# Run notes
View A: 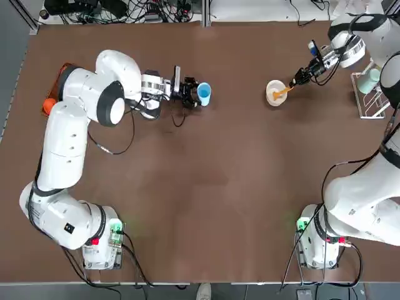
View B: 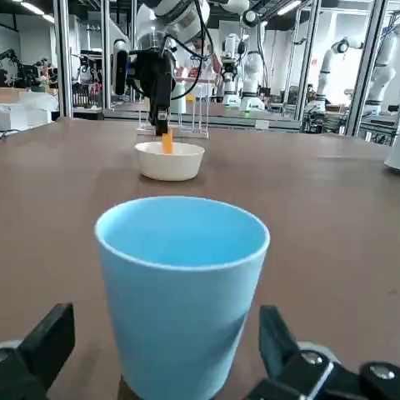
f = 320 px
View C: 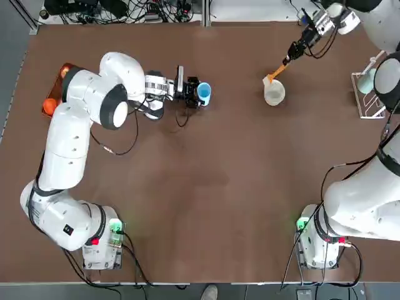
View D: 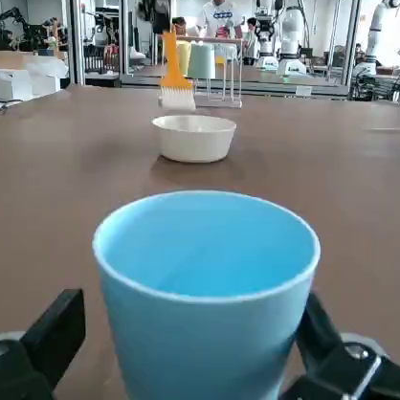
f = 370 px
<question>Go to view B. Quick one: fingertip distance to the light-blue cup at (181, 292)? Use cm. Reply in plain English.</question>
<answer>The Euclidean distance from the gripper fingertips to the light-blue cup at (181, 292) is 4.4 centimetres.</answer>
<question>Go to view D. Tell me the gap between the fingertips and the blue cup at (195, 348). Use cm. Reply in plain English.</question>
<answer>The blue cup at (195, 348) lies roughly 5.4 centimetres from the fingertips.</answer>
